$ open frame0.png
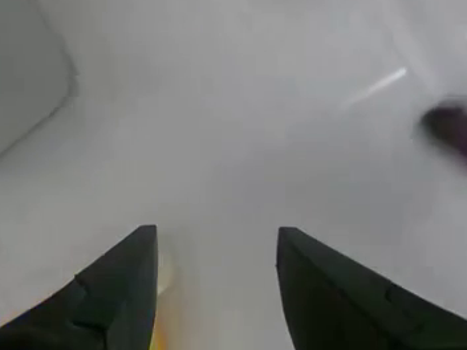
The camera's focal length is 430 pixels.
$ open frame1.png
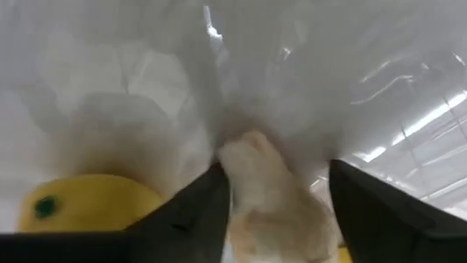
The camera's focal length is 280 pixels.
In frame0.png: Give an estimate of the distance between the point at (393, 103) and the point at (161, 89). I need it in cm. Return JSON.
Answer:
{"estimate_cm": 12.8}
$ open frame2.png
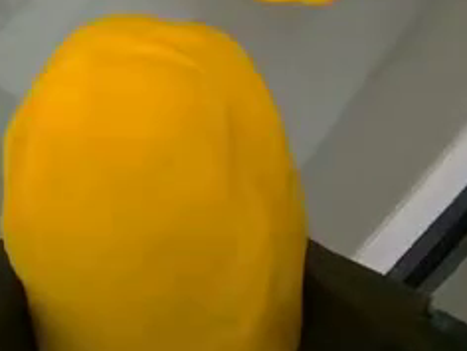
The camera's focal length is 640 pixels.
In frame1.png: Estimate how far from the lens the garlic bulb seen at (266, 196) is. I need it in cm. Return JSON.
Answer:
{"estimate_cm": 9.1}
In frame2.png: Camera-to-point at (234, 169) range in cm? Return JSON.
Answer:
{"estimate_cm": 8.1}
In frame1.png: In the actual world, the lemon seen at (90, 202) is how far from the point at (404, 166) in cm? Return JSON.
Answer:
{"estimate_cm": 10.9}
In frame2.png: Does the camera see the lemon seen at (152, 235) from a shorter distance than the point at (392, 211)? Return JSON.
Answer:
{"estimate": true}
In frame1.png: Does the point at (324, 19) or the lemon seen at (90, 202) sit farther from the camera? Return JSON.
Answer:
{"estimate": "lemon seen at (90, 202)"}
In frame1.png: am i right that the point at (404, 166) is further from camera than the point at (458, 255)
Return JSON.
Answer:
{"estimate": true}
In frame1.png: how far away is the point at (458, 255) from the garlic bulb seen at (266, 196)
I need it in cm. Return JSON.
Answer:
{"estimate_cm": 5.3}
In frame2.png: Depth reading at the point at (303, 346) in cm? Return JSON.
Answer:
{"estimate_cm": 8.9}
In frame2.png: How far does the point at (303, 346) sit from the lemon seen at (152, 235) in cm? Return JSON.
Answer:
{"estimate_cm": 2.6}
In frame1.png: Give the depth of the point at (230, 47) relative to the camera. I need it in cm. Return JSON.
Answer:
{"estimate_cm": 6.8}
